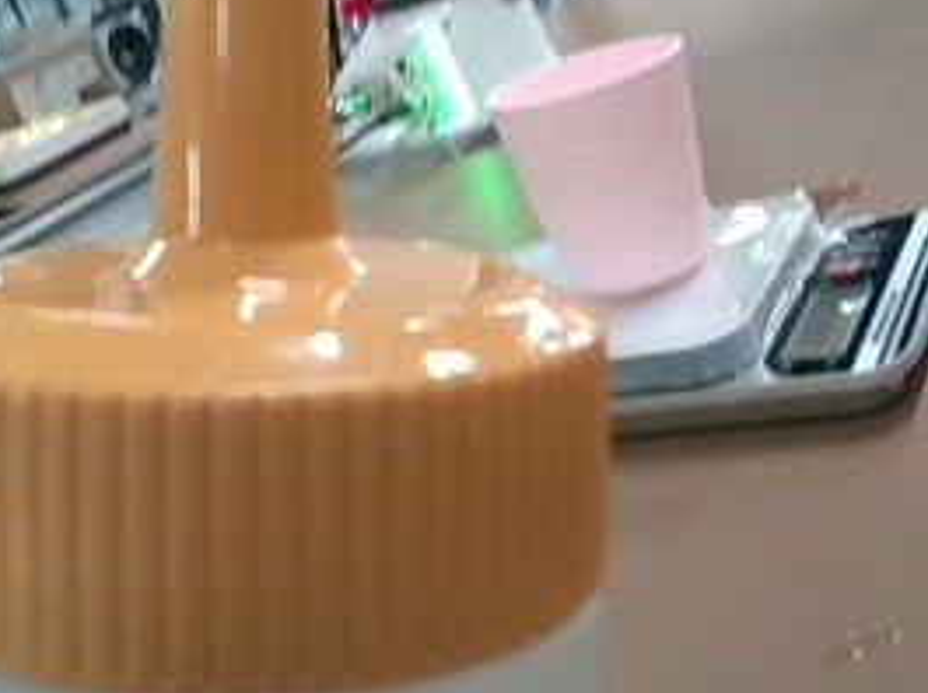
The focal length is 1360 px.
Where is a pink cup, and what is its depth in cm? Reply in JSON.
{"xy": [600, 131], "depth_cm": 48.3}
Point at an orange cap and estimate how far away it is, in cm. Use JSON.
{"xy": [243, 460], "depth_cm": 7.1}
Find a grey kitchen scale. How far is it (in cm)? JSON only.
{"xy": [810, 320], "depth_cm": 47.5}
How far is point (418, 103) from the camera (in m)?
1.079
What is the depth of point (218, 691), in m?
0.072
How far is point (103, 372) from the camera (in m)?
0.074
